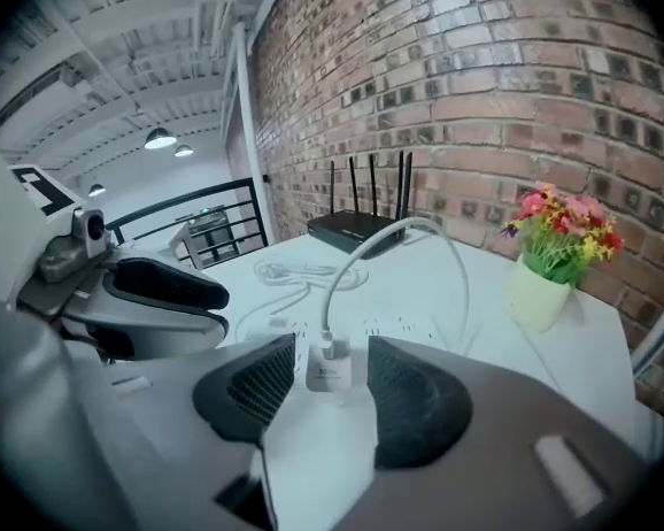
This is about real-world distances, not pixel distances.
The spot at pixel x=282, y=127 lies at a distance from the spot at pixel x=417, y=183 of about 1025 mm.
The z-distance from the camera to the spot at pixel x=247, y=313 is 264 mm.
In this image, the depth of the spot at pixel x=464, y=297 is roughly 233 mm.
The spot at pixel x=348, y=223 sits 453 mm from the camera.
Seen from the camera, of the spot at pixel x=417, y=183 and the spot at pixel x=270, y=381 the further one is the spot at pixel x=417, y=183.
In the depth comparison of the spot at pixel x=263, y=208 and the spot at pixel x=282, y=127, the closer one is the spot at pixel x=282, y=127.
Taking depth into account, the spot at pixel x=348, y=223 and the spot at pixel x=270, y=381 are 417 mm apart.
